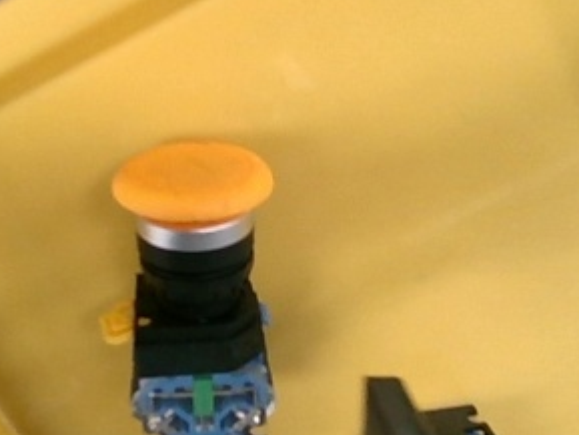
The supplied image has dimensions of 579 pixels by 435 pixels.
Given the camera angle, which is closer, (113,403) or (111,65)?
(111,65)

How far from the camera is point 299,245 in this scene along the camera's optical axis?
0.730 feet

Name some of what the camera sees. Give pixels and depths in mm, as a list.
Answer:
- orange-capped button [193, 297]: 187 mm

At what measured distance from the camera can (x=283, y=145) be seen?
0.210 metres

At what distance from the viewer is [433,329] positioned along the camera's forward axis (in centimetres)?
24.1

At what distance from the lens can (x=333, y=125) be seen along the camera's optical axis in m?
0.210

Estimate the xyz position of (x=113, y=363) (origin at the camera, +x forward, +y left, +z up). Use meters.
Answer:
(0.226, 0.052, -0.042)

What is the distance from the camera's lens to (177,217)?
0.175 m

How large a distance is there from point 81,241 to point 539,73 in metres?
0.133

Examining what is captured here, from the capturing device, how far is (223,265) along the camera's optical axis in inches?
7.27

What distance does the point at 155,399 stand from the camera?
7.78 inches

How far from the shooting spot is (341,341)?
9.34 inches

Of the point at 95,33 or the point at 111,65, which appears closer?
the point at 95,33

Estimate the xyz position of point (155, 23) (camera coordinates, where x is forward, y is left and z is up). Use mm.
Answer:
(190, 34, 49)

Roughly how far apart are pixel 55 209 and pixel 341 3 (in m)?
0.094

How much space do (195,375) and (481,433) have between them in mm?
97

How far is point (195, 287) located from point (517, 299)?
4.17 inches

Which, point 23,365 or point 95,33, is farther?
point 23,365
